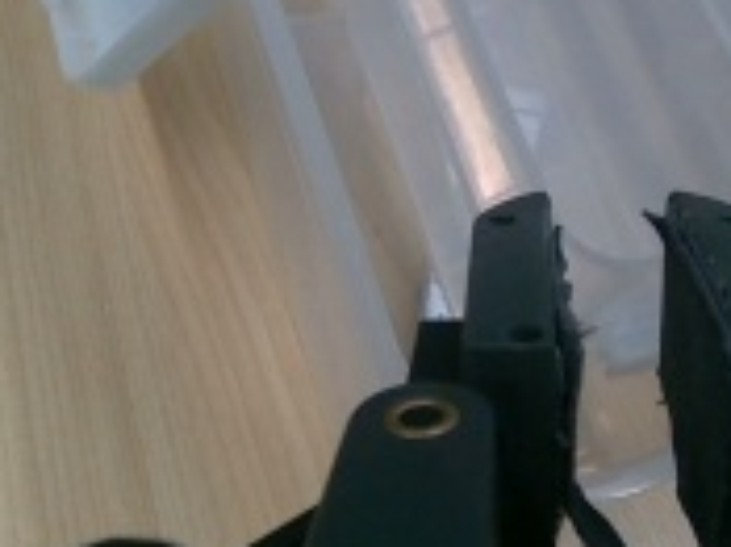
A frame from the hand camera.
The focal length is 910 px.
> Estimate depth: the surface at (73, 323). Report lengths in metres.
0.249 m
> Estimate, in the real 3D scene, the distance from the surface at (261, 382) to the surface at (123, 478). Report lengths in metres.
0.039 m
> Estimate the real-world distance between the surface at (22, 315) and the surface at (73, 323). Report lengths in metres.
0.012 m
